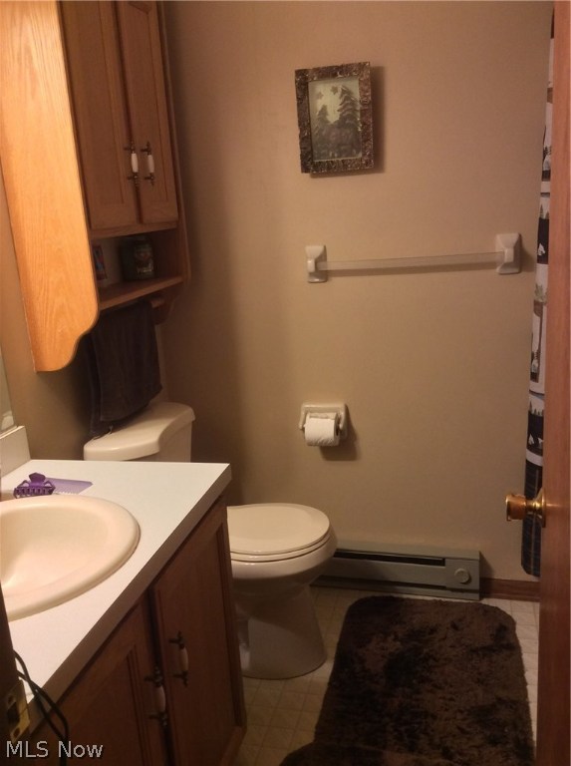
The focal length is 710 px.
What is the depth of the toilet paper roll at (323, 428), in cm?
246.4
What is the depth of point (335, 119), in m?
2.221
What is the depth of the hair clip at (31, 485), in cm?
162.1
